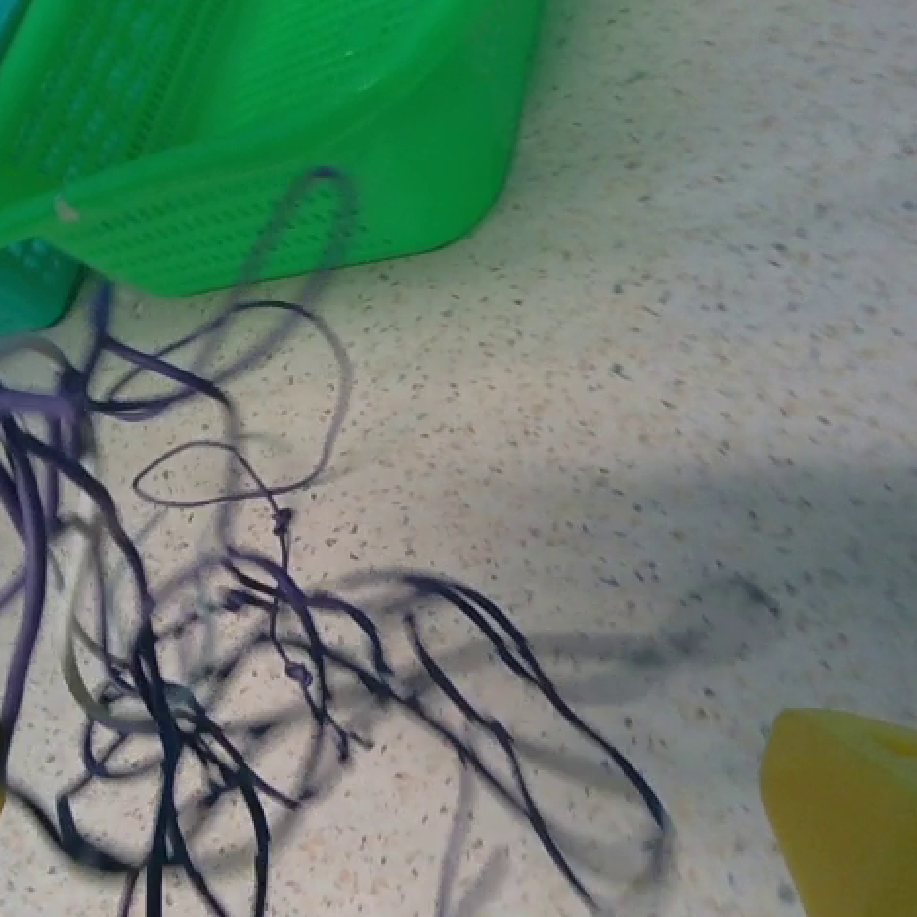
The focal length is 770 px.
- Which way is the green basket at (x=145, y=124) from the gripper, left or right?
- Looks like left.
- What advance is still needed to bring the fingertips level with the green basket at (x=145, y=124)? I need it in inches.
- Looks like 14.8 in.
